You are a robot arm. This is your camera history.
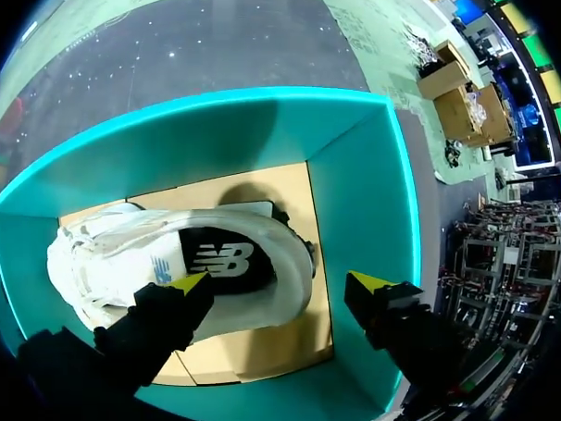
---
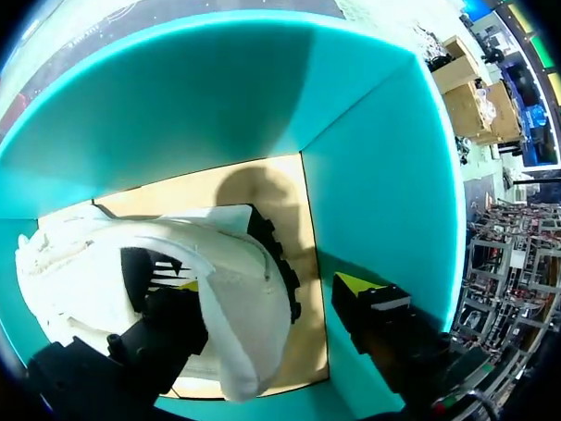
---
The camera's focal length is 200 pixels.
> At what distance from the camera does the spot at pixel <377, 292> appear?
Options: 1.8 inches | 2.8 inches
2.8 inches
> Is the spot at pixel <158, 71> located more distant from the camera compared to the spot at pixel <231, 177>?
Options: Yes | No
No
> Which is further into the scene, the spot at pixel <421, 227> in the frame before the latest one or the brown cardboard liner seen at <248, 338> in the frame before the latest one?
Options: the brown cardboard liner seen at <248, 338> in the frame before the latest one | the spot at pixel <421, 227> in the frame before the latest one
the spot at pixel <421, 227> in the frame before the latest one
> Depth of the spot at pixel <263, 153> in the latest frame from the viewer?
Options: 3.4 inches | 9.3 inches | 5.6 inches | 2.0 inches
5.6 inches
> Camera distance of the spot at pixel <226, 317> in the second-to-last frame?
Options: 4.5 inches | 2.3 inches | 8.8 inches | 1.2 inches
4.5 inches
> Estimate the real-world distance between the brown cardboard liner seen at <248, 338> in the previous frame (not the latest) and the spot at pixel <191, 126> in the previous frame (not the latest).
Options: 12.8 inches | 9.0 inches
9.0 inches
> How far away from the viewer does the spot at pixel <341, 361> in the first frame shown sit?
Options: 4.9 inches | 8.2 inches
8.2 inches
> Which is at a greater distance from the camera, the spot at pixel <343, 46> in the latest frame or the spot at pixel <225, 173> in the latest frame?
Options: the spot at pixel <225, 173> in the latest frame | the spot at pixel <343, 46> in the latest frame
the spot at pixel <225, 173> in the latest frame
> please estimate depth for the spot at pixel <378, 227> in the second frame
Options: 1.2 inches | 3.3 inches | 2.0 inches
3.3 inches
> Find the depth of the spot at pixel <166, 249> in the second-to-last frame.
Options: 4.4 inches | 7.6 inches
4.4 inches
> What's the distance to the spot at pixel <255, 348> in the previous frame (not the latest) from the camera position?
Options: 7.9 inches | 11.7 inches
7.9 inches
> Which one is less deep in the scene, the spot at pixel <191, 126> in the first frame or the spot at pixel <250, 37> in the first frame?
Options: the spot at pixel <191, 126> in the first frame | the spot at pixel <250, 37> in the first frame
the spot at pixel <191, 126> in the first frame
